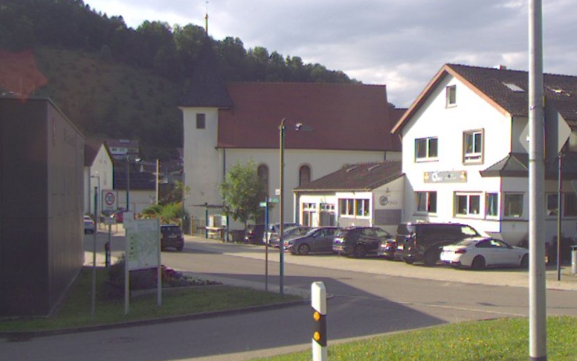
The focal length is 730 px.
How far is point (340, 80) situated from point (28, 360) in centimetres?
6204

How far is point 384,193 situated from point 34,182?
28.0 metres

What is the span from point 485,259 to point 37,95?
20.8 m

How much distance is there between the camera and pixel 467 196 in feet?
152

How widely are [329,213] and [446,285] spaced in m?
29.9

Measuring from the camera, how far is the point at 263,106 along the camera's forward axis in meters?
70.9

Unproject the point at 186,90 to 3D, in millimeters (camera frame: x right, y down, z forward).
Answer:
(-9732, -8211, 70978)

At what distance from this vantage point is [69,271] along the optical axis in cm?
2803

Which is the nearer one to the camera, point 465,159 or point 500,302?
point 500,302

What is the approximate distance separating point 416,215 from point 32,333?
29429 mm

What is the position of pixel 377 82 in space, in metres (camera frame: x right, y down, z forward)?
(8.80, -9.21, 72.87)

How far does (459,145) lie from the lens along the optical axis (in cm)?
3954

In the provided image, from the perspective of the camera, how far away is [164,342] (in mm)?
14476

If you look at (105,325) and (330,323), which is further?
(105,325)

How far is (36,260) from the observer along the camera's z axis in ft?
65.1

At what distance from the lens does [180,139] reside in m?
70.9

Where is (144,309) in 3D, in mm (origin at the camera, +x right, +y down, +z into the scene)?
(-3589, 3095, 18267)

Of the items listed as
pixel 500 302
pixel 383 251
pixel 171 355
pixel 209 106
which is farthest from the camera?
pixel 209 106

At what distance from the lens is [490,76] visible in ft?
130

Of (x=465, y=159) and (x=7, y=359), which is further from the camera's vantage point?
(x=465, y=159)

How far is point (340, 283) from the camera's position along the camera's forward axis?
23539 millimetres

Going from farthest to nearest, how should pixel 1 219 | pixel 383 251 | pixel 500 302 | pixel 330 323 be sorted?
pixel 383 251 → pixel 1 219 → pixel 500 302 → pixel 330 323

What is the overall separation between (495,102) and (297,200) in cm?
2178
